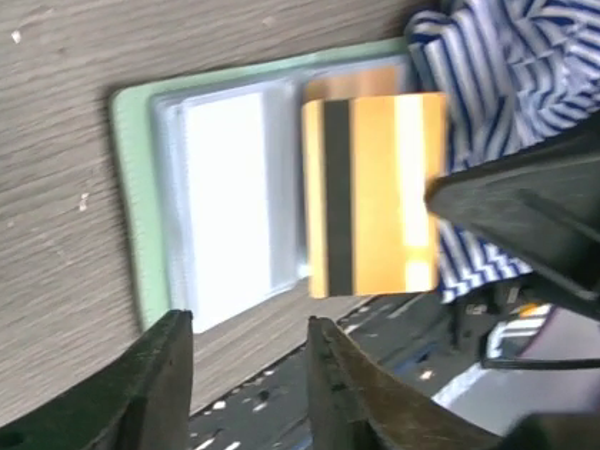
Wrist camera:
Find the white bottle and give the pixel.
I don't see a white bottle.

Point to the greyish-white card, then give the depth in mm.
223,210, 238 mm

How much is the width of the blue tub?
I'd need a view that shows the blue tub, and this one doesn't.

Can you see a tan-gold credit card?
Yes.

